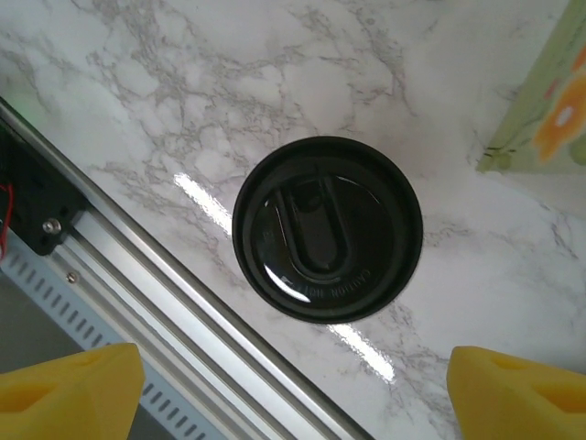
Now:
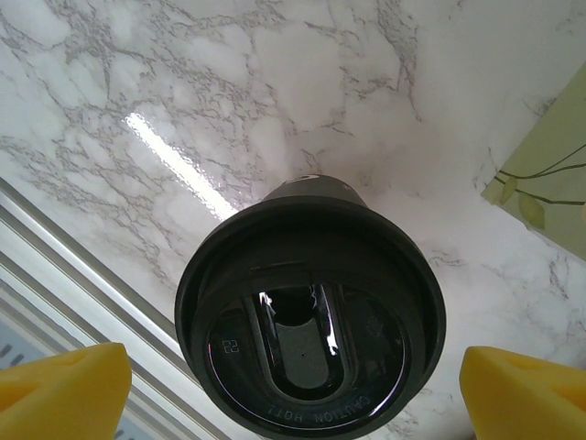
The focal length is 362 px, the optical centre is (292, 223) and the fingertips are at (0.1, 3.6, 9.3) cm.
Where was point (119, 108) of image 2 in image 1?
[190, 133]
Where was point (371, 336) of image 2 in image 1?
[363, 218]
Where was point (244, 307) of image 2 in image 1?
[276, 200]
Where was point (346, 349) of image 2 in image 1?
[347, 229]
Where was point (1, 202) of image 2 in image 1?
[106, 214]
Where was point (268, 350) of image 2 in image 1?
[293, 232]
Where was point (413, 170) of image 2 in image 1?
[415, 155]
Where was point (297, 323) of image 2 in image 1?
[311, 211]
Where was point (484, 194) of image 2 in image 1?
[478, 168]
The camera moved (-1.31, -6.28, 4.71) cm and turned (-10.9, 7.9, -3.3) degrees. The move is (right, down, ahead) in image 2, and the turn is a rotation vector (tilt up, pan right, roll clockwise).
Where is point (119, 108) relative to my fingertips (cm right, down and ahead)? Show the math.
Match in image 1: (190, 133)
Lens distortion: small
With the camera's turn undone = (190, 133) rotated by (10.9, -7.9, 3.3) degrees = (132, 40)
Parallax in y = 40 - 108 = -68 px
Pixels from centre = 40 - 223 = -183 px
Depth = (focal length * move down - pixels from centre * move ahead) / parallax = (362 * (-6.28) - (-183) * 4.71) / (-68) = (-2273.36 - (-861.93)) / (-68) = -1411.43 / (-68) = 20.8 cm
Right of the camera = (x - centre x) * depth / focal length = (119 - 292) * 20.8 / 362 = -9.9 cm
Down from the camera = (y - centre y) * depth / focal length = (108 - 223) * 20.8 / 362 = -6.6 cm
From the fingertips = (right, down, depth) - fingertips = (-9.9, -6.6, 20.8) - (0.1, 3.6, 9.3) = (-10.0, -10.2, 11.5) cm
Would closing now pinch that exact spot? no
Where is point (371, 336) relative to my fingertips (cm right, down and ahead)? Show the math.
Match in image 1: (363, 218)
Lens distortion: small
With the camera's turn undone = (363, 218) rotated by (10.9, -7.9, 3.3) degrees = (315, 151)
Parallax in y = 151 - 336 = -185 px
Pixels from centre = 151 - 223 = -72 px
Depth = (focal length * move down - pixels from centre * move ahead) / parallax = (362 * (-6.28) - (-72) * 4.71) / (-185) = (-2273.36 - (-339.12)) / (-185) = -1934.24 / (-185) = 10.5 cm
Right of the camera = (x - centre x) * depth / focal length = (371 - 292) * 10.5 / 362 = 2.3 cm
Down from the camera = (y - centre y) * depth / focal length = (336 - 223) * 10.5 / 362 = 3.3 cm
From the fingertips = (right, down, depth) - fingertips = (2.3, 3.3, 10.5) - (0.1, 3.6, 9.3) = (2.2, -0.3, 1.2) cm
Would closing now pinch that exact spot? maybe
